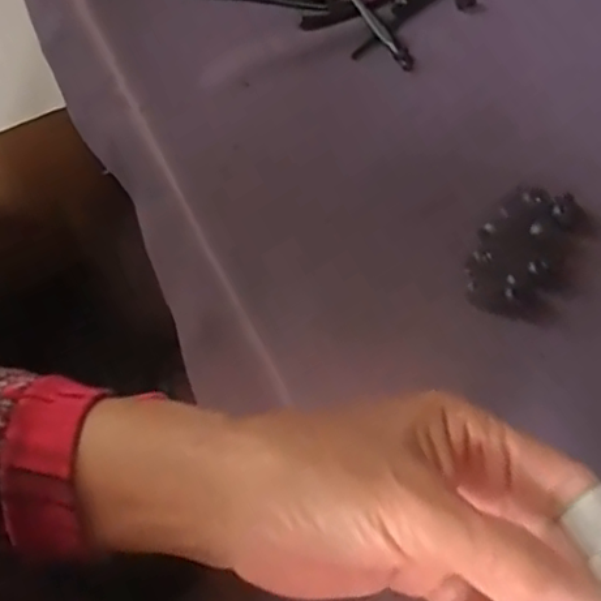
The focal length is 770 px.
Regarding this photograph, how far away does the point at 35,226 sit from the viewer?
0.819 meters

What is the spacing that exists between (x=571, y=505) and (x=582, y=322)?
6.35 inches

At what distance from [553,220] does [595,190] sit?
0.128 feet

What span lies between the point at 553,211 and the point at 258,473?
0.245 meters

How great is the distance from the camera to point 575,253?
0.408 metres

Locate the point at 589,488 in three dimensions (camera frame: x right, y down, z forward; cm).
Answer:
(8.8, 5.6, 25.3)

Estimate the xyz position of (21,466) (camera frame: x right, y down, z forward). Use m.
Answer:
(-0.099, 0.058, 0.271)

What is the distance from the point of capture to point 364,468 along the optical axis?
237 mm

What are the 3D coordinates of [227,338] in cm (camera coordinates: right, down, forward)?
(-4.0, 2.0, 41.3)

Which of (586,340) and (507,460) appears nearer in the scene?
(507,460)

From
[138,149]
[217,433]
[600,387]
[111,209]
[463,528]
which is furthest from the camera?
[111,209]

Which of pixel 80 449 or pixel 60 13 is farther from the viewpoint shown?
pixel 60 13

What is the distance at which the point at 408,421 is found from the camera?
258 millimetres

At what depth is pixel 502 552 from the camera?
0.231 metres

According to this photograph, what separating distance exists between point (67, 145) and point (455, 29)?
427mm

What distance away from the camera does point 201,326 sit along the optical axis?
1.382 feet

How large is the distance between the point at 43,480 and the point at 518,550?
15.6cm

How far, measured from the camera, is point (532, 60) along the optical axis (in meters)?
0.475

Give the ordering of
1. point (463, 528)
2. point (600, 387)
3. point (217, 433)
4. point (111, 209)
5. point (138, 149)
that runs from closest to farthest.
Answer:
point (463, 528), point (217, 433), point (600, 387), point (138, 149), point (111, 209)

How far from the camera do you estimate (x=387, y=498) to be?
0.231m

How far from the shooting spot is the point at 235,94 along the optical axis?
1.471ft

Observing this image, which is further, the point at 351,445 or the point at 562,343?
the point at 562,343

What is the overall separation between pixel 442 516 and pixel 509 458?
4.0 cm
